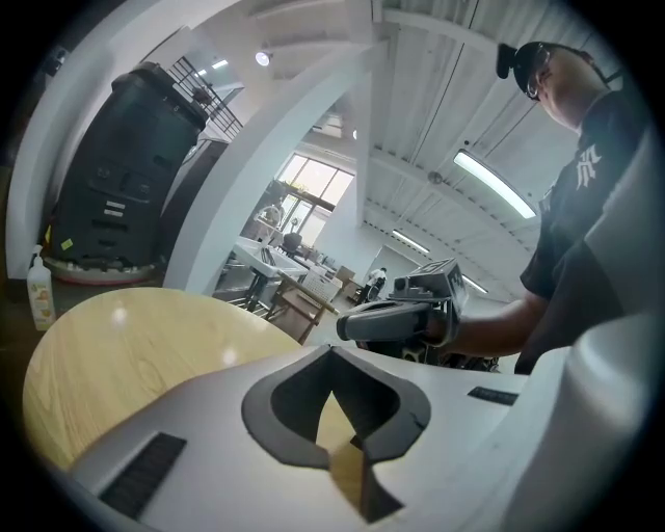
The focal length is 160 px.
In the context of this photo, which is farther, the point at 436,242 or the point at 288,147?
the point at 436,242

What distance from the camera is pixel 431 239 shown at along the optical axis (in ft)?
11.302

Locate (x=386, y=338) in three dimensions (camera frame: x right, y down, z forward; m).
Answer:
(0.050, 0.070, 0.138)

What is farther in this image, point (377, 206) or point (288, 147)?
point (377, 206)

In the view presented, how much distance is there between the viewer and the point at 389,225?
350.8cm

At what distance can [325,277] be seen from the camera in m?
1.041

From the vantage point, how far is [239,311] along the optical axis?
0.414 meters

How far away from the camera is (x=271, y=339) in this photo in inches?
15.45

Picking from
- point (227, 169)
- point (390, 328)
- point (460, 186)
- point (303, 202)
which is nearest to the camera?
point (390, 328)

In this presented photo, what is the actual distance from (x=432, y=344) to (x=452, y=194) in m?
2.790

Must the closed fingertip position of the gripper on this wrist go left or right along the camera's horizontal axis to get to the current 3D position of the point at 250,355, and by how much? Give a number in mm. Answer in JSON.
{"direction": "left", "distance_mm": 182}

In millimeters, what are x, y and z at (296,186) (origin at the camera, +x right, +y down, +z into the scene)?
(-830, -1781, 3316)

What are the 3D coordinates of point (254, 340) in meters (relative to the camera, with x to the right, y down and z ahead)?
(-0.193, 0.186, 0.339)

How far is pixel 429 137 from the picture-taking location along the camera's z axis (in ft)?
4.748

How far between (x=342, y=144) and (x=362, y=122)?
1.047 meters

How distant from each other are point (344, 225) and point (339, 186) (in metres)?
0.888

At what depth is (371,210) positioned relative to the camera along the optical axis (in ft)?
11.637

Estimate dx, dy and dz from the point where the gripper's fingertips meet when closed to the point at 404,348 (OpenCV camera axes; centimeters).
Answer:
(7.2, 4.1, 4.5)

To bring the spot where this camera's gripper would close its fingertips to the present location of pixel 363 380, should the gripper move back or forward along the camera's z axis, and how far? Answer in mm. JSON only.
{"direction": "back", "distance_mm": 42}

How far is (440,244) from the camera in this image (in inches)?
134.22

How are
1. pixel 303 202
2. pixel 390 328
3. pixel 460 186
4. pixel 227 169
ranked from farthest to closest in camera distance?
1. pixel 303 202
2. pixel 460 186
3. pixel 227 169
4. pixel 390 328

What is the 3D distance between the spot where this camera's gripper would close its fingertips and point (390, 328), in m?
0.055

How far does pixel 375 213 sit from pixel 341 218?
823 millimetres

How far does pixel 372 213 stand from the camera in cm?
356.5

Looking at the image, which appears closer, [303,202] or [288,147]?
[288,147]

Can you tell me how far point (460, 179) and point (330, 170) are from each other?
99.87 inches

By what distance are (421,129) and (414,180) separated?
80.2 cm
